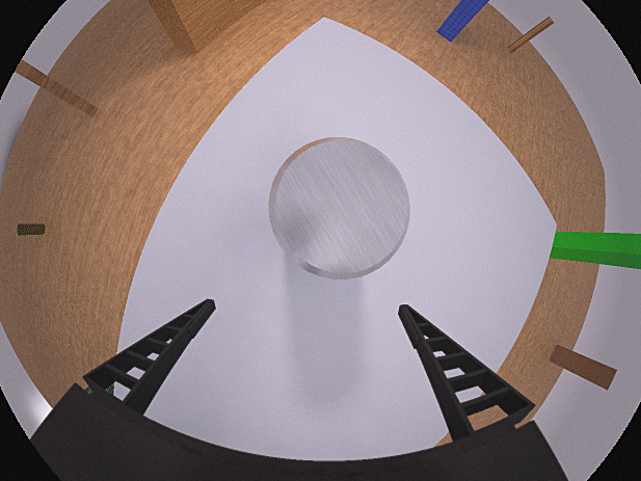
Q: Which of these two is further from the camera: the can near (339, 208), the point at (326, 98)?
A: The point at (326, 98) is farther.
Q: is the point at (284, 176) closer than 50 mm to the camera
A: no
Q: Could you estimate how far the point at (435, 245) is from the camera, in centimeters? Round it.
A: I'd estimate 23 cm.
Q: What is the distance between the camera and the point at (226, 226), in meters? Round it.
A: The depth is 0.20 m.
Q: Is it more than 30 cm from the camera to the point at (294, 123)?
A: no
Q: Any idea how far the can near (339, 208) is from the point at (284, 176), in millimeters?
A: 30 mm
